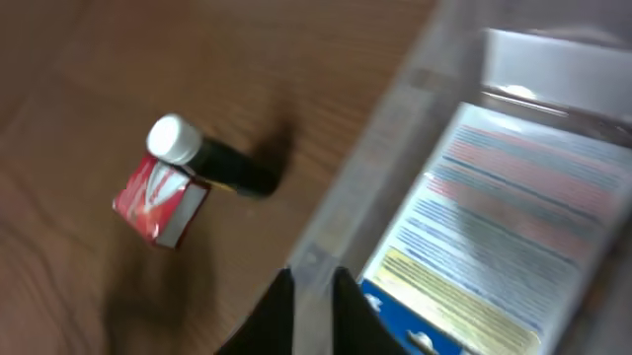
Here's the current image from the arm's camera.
1. distance from camera to the bottle at pixel column 211, row 162? (Unit: centimetres) Roughly is fine. Don't use digits.
Twenty-three centimetres
2. Give the depth of the red box at pixel column 159, row 201 relative to the camera. (Unit: centimetres) Roughly is fine. Don't use digits.
Thirty-one centimetres
3. 6 centimetres: is the bottle at pixel column 211, row 162 wider than that?
No
